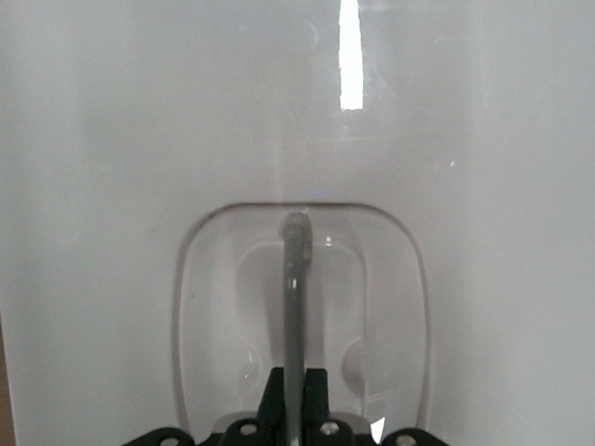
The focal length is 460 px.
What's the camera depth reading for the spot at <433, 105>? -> 0.141 m.
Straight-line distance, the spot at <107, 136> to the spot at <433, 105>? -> 0.105 m.
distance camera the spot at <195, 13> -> 0.143 m.
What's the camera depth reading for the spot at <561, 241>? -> 0.143 m.
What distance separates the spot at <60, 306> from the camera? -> 0.162 m.
